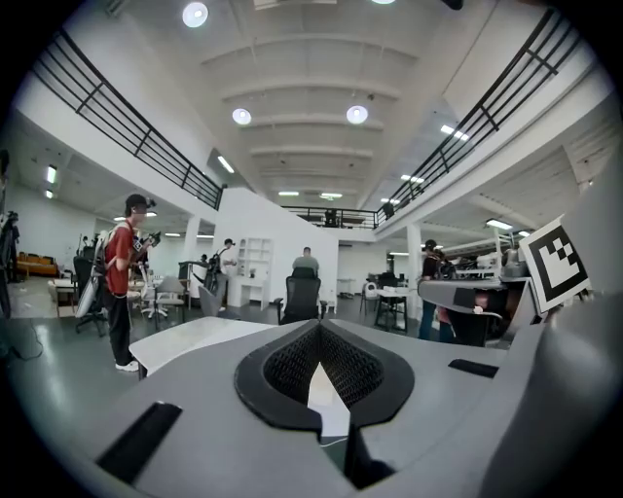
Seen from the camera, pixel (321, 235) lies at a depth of 3.98 metres.
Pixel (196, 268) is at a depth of 2.75 metres.
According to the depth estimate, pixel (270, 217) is 3.94 metres from the camera.
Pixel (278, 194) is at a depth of 7.86 metres.
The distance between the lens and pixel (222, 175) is 5.42 metres.
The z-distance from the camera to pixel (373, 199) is 7.47 metres.
